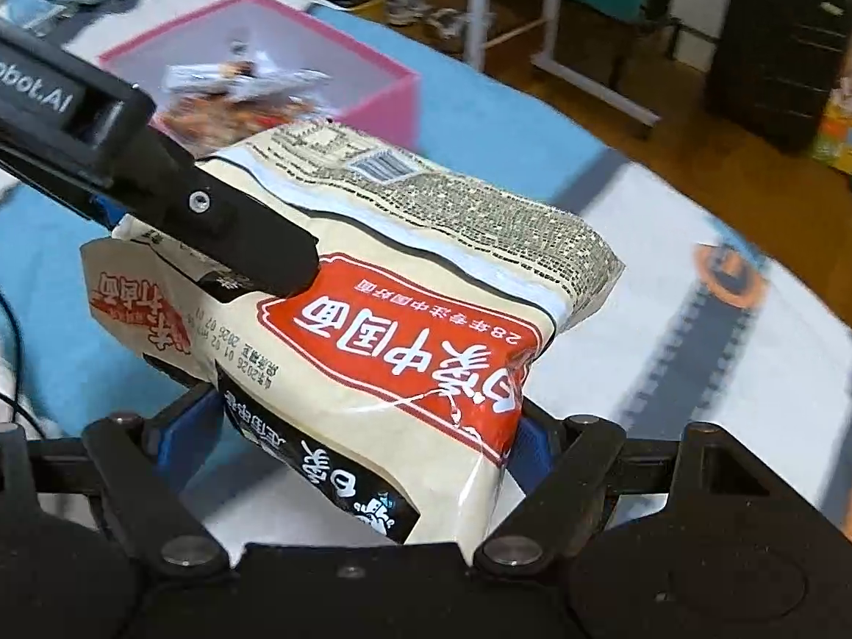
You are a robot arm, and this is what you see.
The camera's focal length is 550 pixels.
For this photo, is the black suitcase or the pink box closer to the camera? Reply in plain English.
The pink box, I think.
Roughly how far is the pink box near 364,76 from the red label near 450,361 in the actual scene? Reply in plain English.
It's about 445mm.
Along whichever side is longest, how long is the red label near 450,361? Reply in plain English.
I'd say 56mm.
